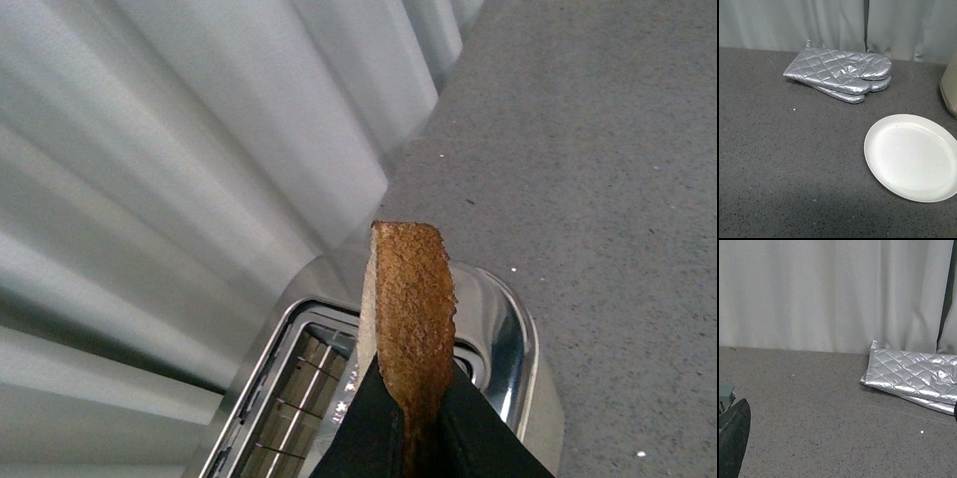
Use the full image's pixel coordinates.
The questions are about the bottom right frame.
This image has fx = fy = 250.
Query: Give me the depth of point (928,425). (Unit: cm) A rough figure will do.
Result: 46 cm
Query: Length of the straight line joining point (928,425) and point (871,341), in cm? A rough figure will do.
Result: 25 cm
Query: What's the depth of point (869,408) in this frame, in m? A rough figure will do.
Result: 0.49 m
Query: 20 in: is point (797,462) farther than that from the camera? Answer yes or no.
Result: no
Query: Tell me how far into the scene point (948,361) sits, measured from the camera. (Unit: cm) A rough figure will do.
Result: 58 cm
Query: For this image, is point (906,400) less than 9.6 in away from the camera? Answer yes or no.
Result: no
